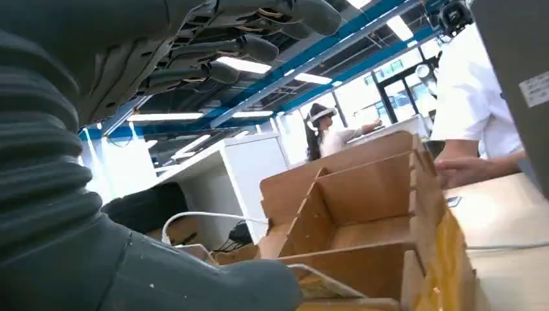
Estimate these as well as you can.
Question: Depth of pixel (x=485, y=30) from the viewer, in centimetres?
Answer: 21.1cm

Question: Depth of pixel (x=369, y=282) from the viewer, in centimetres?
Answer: 15.4cm

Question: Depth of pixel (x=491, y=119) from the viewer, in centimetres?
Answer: 66.2cm

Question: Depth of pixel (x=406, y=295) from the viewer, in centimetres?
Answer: 11.5cm

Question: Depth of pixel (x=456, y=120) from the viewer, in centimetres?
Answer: 65.7cm

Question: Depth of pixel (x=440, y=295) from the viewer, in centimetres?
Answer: 13.9cm

